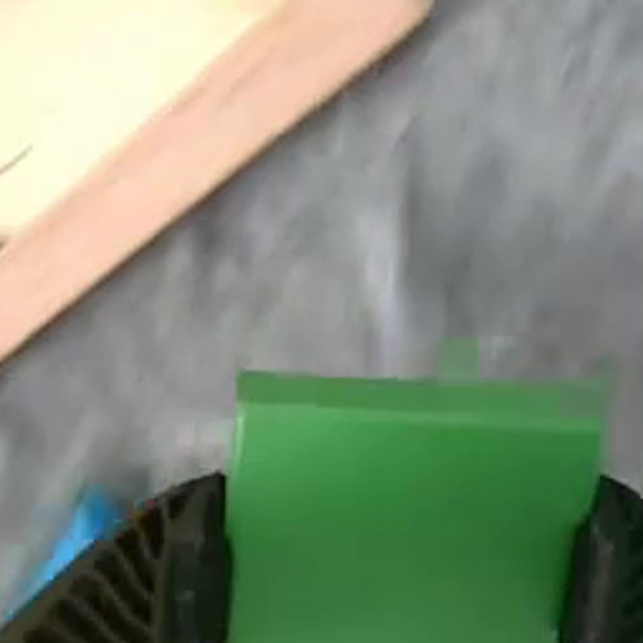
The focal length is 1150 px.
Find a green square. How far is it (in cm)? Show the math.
Position in the image: (398, 532)
Edge pixels: (229, 535), (570, 551)
Span in pixels = sqrt((570 - 229)^2 + (551 - 535)^2) = 341 px
Real span ≈ 3.6 cm
Depth = focal length * real span / span in pixels = 1150 * 3.6 / 341 = 12.1 cm
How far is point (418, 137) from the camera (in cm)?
14.1
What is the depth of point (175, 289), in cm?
15.3
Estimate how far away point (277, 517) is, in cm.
11.8
